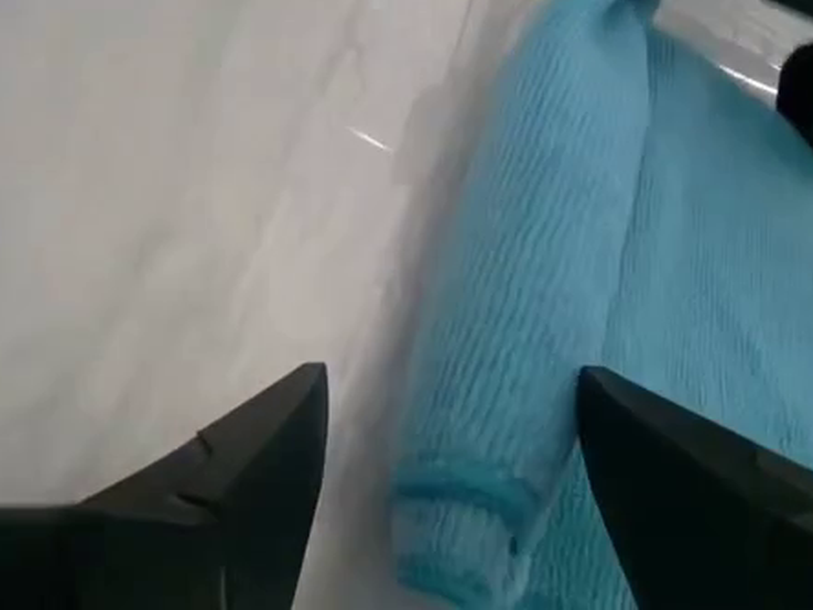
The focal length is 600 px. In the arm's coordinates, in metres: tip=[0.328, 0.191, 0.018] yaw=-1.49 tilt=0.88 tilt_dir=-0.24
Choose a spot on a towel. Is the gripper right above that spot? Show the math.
Towel: at (508, 372)
Going straight down, the gripper lands at: (447, 388)
Gap right in the picture ≈ 0.011 m
Gap up in the picture ≈ 0.003 m
Picture right, in the arm's axes = (cos(yaw), sin(yaw)) = (cos(-1.49), sin(-1.49)) = (0.081, -0.997)
Picture up, in the arm's axes = (-sin(yaw), cos(yaw)) = (0.997, 0.081)
Move = gap right · picture right + gap up · picture up = 0.011 · (0.081, -0.997) + 0.003 · (0.997, 0.081) = (0.004, -0.011) m
Goal = tip + move = (0.328, 0.191) + (0.004, -0.011) = (0.332, 0.180) m
Length of the move = √(0.004² + (-0.011)²) = 0.012 m
Lined up (within 0.02 m)? 0.012 < 0.02, so yes
